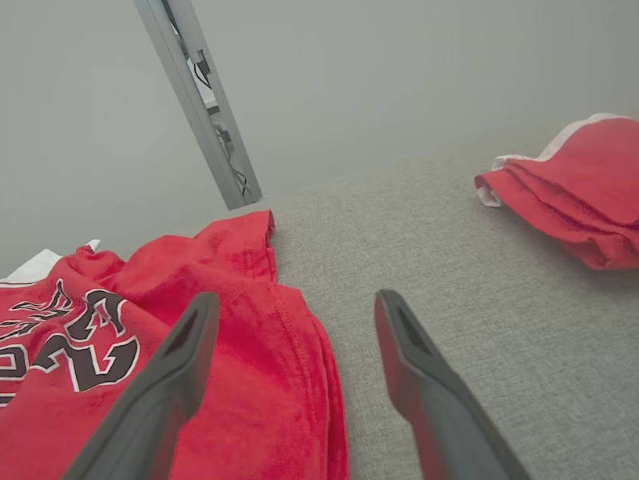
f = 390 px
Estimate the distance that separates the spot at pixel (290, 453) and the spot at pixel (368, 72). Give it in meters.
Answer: The distance is about 0.622 m.
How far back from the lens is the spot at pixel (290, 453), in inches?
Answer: The depth is 6.1 in.
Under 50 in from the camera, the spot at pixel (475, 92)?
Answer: yes
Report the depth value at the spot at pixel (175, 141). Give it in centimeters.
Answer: Roughly 64.9 cm.
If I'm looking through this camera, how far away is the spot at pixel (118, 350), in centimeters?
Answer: I'd estimate 22.3 cm.
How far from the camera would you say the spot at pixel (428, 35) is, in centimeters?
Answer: It's roughly 63.9 cm from the lens.
